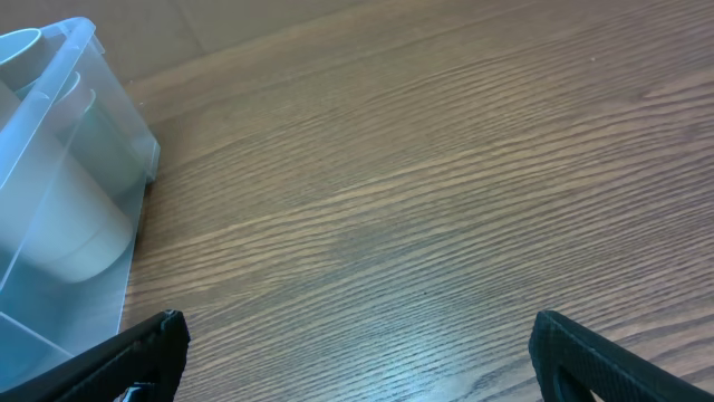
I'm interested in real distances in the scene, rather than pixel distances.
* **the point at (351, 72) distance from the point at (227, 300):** 12 in
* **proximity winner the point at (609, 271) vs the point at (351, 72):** the point at (609, 271)
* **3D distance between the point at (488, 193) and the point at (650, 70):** 8 in
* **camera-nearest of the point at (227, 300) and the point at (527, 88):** the point at (227, 300)
